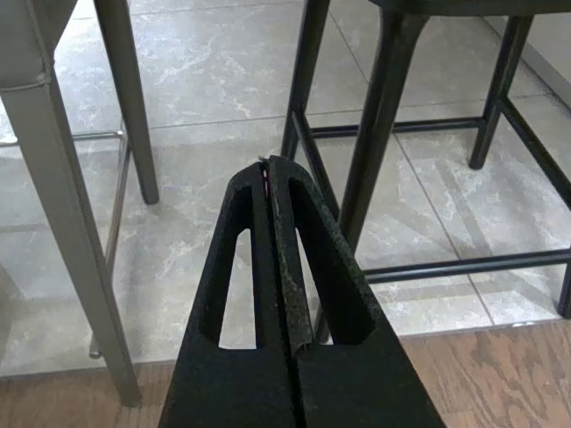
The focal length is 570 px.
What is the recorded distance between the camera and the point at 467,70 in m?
1.473

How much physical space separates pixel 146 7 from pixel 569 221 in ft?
4.284

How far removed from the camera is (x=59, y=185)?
1.653ft

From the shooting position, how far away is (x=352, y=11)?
1698 mm

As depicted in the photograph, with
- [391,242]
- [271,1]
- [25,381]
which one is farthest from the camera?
[271,1]

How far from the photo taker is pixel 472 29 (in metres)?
1.618

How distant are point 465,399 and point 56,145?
670 millimetres

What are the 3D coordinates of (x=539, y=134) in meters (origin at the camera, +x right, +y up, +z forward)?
(0.549, 0.175, 1.290)

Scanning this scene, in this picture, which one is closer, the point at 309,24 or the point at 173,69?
the point at 309,24

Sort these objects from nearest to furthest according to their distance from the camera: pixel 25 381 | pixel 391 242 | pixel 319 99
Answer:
pixel 25 381, pixel 391 242, pixel 319 99

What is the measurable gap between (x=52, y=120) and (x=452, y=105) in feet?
3.578

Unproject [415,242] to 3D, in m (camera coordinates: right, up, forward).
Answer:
(0.230, -0.051, 1.052)

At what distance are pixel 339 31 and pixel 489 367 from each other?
3.461 ft

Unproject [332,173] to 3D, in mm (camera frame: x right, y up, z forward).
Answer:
(92, 84, 1180)

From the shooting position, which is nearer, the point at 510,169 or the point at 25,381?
the point at 25,381

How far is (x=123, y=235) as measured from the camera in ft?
3.387

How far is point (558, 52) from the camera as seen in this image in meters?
1.279

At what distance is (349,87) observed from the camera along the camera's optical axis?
4.632 feet

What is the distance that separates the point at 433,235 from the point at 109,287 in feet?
2.092

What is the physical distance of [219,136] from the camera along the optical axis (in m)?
1.255

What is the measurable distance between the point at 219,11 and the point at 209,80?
14.76 inches

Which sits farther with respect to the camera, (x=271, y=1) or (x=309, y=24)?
(x=271, y=1)

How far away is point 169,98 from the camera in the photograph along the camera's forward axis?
53.48 inches
